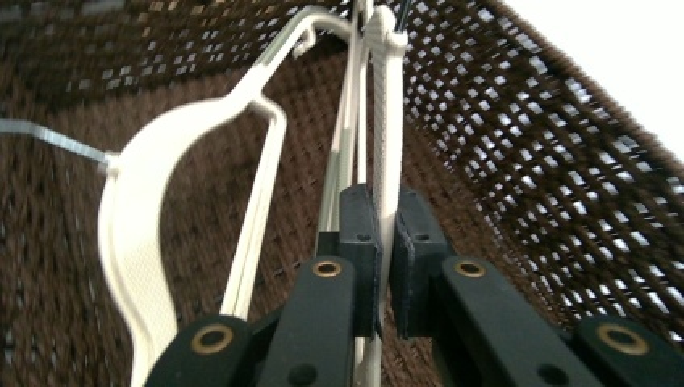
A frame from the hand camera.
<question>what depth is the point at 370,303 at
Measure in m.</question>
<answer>Around 0.081m</answer>
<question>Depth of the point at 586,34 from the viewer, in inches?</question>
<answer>Around 15.7in</answer>
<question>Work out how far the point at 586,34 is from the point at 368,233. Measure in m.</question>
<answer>Around 0.459m</answer>
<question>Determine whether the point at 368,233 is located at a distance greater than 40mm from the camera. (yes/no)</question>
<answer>Yes</answer>
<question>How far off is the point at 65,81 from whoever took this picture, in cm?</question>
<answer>Around 24.2cm</answer>
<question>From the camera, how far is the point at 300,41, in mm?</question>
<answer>Around 272mm</answer>
